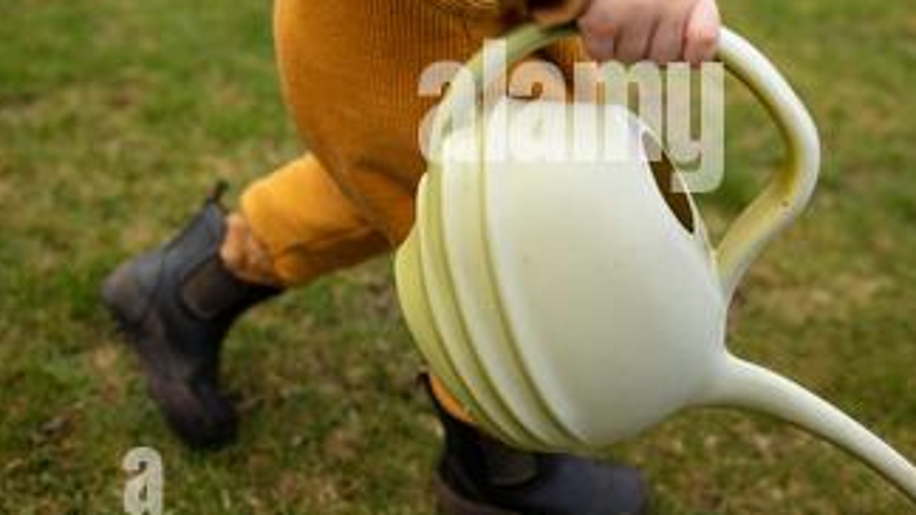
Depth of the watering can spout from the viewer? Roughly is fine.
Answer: It's about 89 cm away.
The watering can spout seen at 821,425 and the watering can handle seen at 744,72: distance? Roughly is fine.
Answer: About 22 cm, straight-line.
